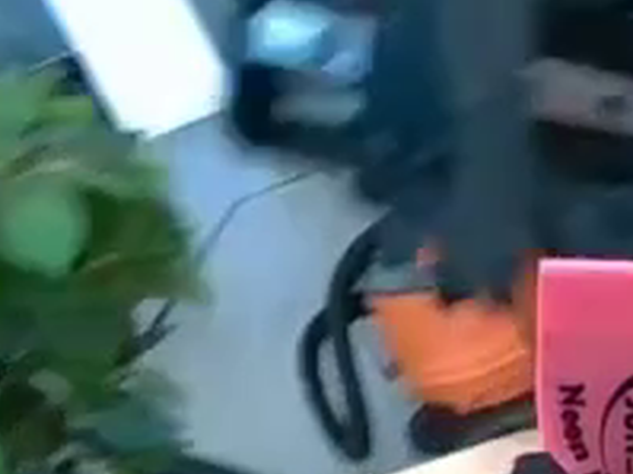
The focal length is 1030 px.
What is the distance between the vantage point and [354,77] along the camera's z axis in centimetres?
21.8

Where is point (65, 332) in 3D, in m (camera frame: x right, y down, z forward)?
(-0.083, 0.034, 0.375)

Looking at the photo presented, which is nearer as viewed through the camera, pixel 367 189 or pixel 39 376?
pixel 367 189

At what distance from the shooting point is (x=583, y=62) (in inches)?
8.34

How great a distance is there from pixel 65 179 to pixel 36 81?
0.232 feet

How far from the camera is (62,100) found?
0.435 meters

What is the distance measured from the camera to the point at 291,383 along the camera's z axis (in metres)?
3.064

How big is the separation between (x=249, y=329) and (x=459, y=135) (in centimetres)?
349.7

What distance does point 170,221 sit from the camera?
426mm

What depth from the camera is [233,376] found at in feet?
10.918

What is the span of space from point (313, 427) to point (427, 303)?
598 millimetres

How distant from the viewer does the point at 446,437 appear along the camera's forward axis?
2.341 metres

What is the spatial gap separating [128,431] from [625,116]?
26.8 cm

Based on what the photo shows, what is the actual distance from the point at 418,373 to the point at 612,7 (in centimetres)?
218.7

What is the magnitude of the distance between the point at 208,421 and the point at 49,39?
8.526 ft

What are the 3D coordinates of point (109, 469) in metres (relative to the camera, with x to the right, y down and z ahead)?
(-0.082, 0.095, 0.437)

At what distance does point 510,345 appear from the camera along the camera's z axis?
225.7 centimetres

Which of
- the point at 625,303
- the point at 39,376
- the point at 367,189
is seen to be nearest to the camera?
the point at 625,303

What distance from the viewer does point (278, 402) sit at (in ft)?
9.825

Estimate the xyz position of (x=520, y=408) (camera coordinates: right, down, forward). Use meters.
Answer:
(0.463, 0.390, 2.282)

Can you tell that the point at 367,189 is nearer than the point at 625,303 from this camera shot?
No

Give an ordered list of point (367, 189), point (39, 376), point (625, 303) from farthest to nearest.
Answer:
point (39, 376), point (367, 189), point (625, 303)
